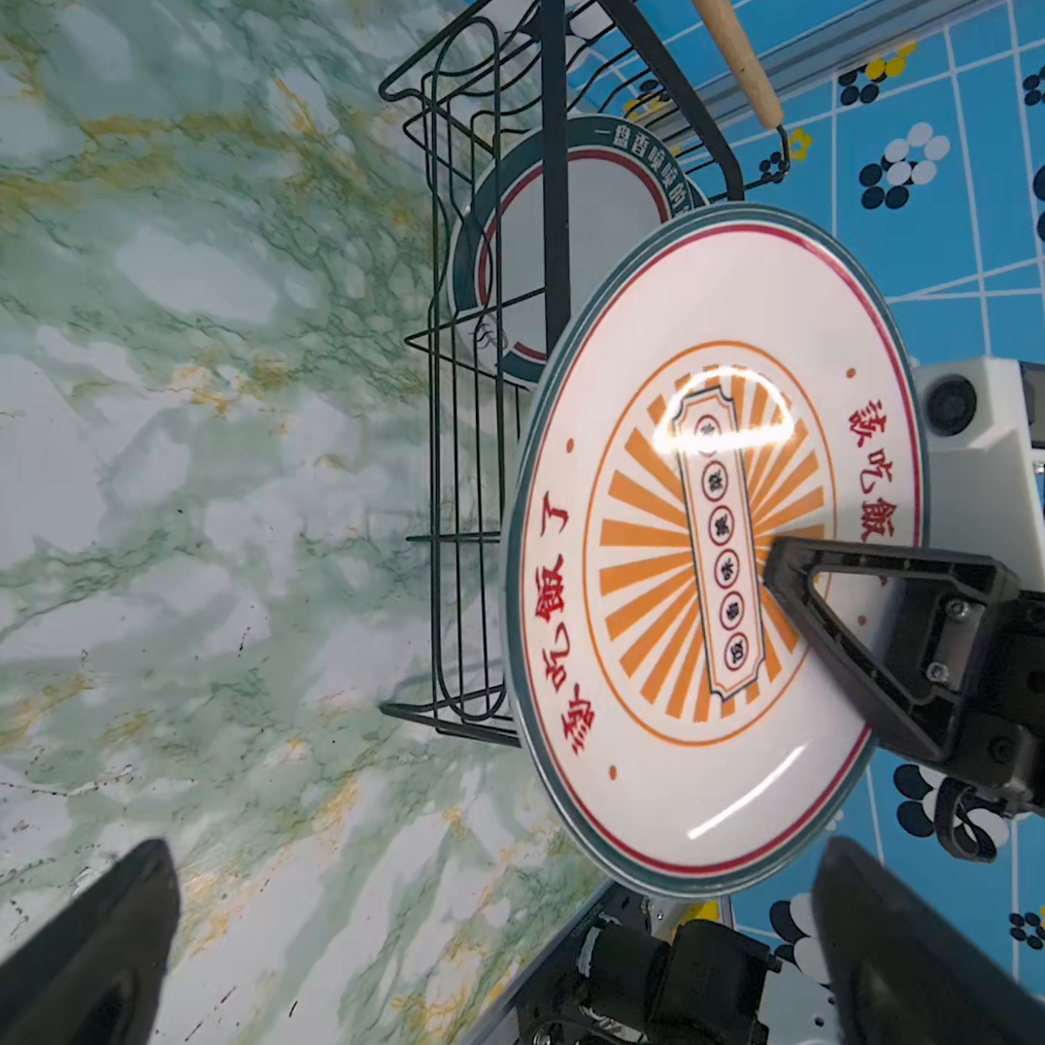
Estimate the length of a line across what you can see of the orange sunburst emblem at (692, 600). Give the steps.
Physical size ≈ 10.8 cm
Edge pixels: (662, 738), (750, 346)
Apparent size = √((750 - 662)² + (738 - 346)²) = 402 px
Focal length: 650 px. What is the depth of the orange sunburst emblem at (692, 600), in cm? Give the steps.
Distance from the camera = focal length × physical size / apparent size = 650 × 10.8 / 402 = 17.5 cm
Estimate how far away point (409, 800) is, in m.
0.426
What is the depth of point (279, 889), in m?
0.348
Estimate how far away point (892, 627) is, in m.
0.224
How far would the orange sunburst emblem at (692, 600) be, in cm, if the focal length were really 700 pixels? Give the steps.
Distance from the camera = focal length × physical size / apparent size = 700 × 10.8 / 402 = 18.8 cm
